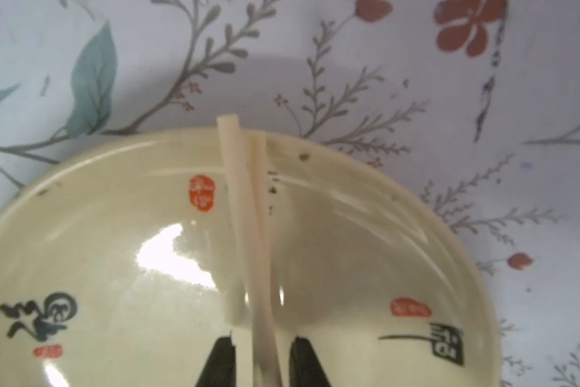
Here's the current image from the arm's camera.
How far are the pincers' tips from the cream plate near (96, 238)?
approx. 5.6 cm

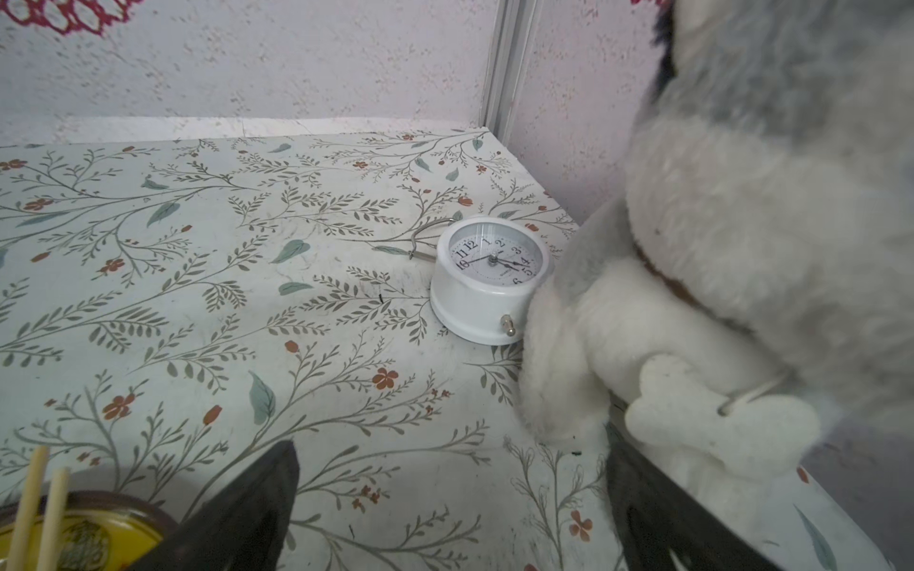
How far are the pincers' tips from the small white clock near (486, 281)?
approx. 12.9 cm

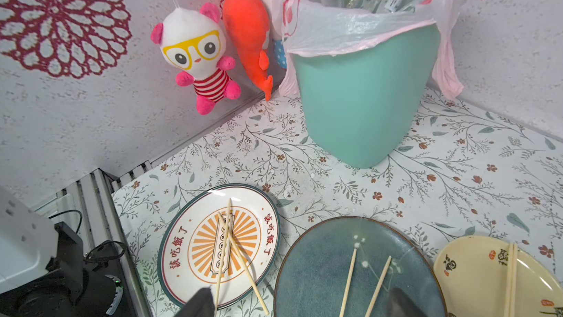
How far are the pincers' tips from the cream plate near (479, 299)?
approx. 32.9 cm

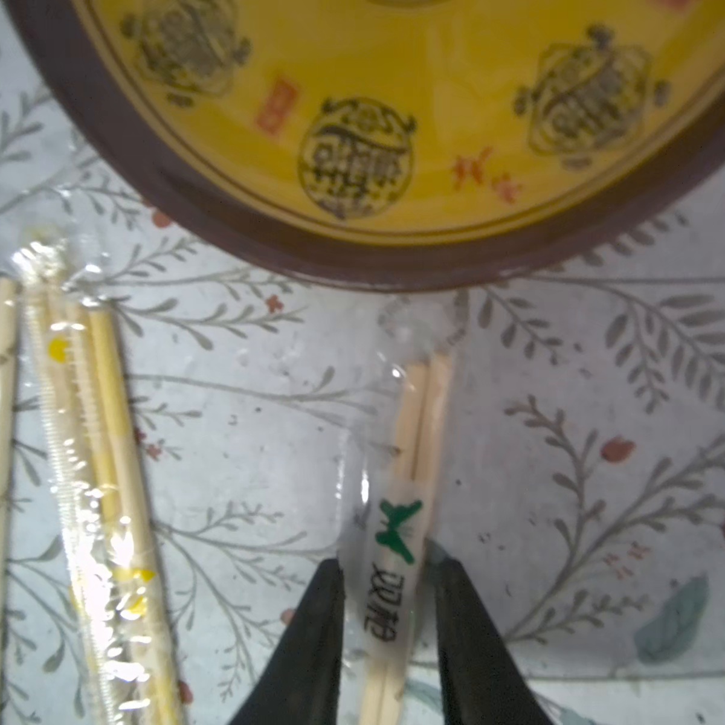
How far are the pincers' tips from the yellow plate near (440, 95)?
approx. 10.0 cm

